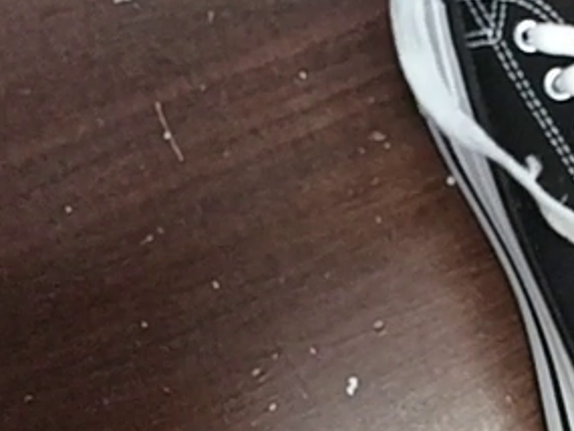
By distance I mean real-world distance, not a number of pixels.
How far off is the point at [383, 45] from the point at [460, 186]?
0.053 m.

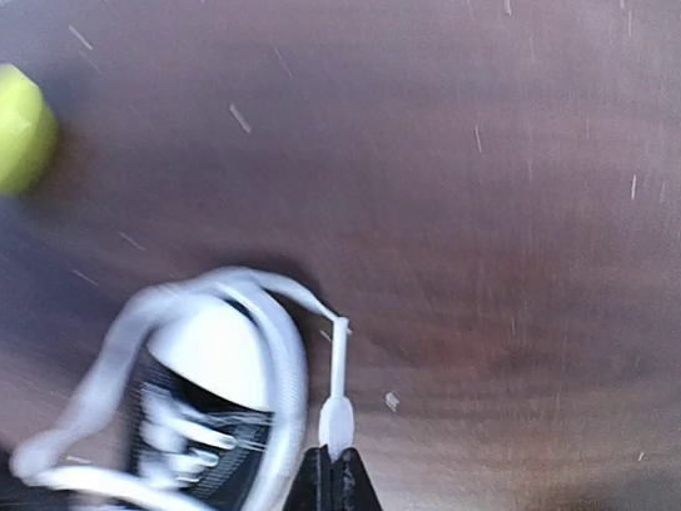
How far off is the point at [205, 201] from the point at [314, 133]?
0.086 m.

